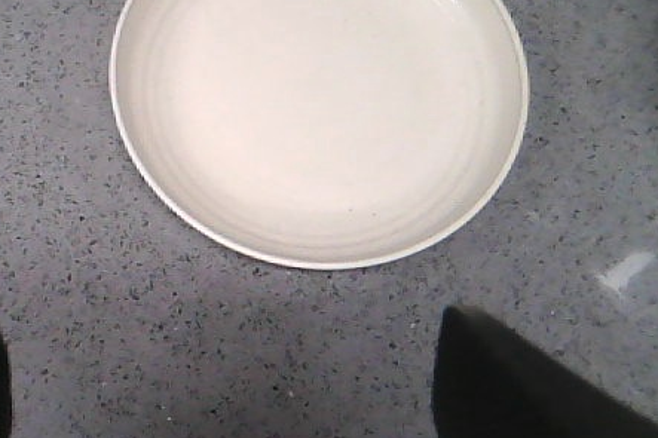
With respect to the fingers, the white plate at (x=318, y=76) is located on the right.
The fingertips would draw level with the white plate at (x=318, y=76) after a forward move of 26 cm.
